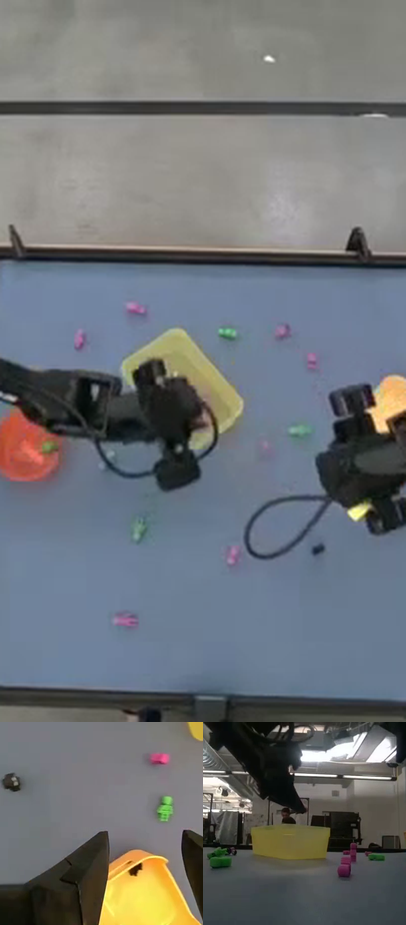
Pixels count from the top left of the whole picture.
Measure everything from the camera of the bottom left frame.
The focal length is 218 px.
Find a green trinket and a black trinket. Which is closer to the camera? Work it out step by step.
Green trinket: pixel (165, 808), depth ~ 29.5 cm
Black trinket: pixel (12, 782), depth ~ 23.1 cm
Compare the depths: 23.1 < 29.5
Answer: black trinket
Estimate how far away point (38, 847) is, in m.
0.264
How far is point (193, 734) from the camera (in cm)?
29.7
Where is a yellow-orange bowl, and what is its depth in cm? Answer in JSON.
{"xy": [141, 898], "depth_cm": 30.8}
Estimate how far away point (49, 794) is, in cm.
26.0
